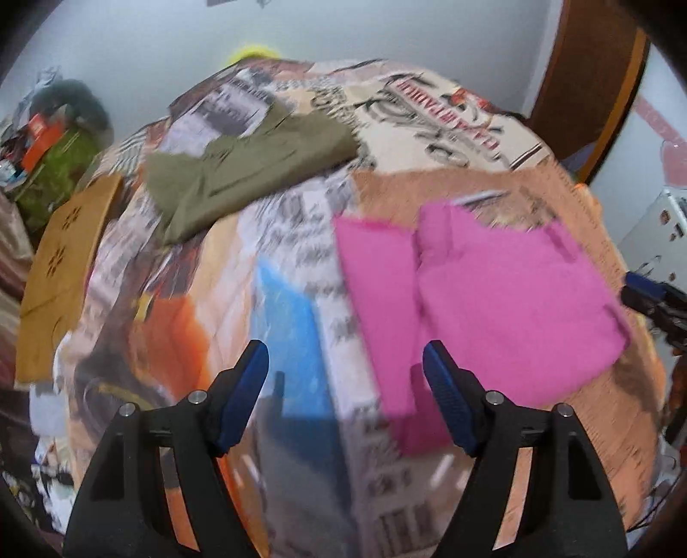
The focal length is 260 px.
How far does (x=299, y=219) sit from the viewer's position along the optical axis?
0.883 ft

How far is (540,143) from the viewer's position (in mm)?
367

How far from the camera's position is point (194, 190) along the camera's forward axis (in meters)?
0.30

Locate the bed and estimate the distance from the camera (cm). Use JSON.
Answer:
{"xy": [301, 301], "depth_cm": 19.0}

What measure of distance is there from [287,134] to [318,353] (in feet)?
1.01

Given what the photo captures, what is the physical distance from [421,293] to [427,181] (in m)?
0.20

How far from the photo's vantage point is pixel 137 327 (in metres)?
0.21

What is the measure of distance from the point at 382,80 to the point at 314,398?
606 mm

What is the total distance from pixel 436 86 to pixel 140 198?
627mm

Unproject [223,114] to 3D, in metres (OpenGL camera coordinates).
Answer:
(-0.255, 0.340, -0.437)

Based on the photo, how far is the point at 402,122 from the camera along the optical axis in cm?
40.0

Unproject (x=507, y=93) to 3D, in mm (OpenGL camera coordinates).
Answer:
(1318, 1484, -1450)

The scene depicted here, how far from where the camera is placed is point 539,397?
121 mm

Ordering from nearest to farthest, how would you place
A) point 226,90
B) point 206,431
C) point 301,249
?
point 206,431, point 301,249, point 226,90

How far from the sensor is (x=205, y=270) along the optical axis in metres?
0.25

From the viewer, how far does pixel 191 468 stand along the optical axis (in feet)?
0.14

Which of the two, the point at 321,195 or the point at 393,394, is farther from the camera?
the point at 321,195

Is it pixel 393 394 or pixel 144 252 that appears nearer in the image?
pixel 393 394
